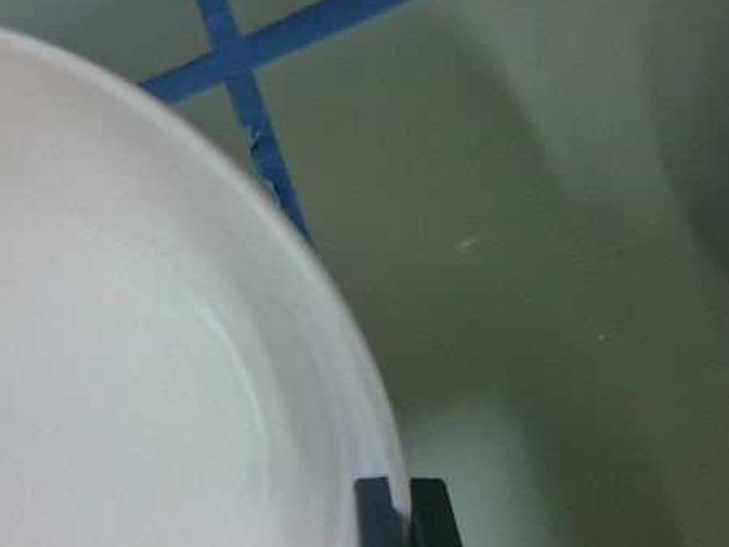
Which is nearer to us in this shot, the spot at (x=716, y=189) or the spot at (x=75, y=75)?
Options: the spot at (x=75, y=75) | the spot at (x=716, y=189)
the spot at (x=75, y=75)
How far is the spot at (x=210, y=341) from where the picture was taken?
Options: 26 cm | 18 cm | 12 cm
18 cm
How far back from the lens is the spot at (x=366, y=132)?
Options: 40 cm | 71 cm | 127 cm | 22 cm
22 cm
